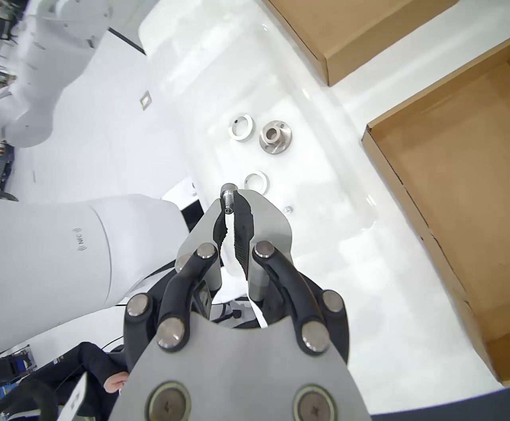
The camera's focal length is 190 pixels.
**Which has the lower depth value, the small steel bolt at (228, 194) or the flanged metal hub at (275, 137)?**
the small steel bolt

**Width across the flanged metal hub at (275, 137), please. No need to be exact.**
6 centimeters

